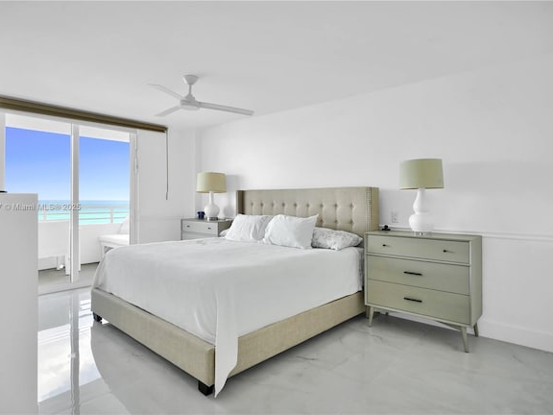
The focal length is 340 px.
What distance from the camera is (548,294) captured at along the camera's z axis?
9.16ft

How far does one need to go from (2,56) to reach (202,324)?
2.69 m

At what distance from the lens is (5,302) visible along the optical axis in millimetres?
1101

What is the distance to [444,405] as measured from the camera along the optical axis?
1984 millimetres

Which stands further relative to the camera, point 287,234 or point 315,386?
point 287,234

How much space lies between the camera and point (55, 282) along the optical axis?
4.44 meters

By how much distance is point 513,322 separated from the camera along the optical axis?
2935mm

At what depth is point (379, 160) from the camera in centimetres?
368

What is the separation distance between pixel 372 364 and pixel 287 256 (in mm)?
994

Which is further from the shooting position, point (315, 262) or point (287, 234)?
point (287, 234)

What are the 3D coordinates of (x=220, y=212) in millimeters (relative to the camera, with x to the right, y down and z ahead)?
(-890, 84, 5375)

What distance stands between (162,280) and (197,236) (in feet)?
8.90

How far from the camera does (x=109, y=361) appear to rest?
2.44m

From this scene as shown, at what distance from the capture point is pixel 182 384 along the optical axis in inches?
85.1

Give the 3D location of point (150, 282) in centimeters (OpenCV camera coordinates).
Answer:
(-95, 56, 253)

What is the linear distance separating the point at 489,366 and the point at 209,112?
13.2 feet

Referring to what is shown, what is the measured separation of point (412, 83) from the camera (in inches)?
136

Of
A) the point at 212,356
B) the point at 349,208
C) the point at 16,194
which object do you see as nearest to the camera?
the point at 16,194

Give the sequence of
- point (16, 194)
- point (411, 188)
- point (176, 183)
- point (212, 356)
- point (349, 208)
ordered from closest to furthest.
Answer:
1. point (16, 194)
2. point (212, 356)
3. point (411, 188)
4. point (349, 208)
5. point (176, 183)

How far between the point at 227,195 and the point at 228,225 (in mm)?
666

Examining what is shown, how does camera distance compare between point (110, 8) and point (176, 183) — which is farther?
point (176, 183)

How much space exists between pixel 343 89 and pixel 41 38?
8.85 feet

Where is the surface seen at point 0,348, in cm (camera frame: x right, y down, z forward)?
(-91, 47, 110)
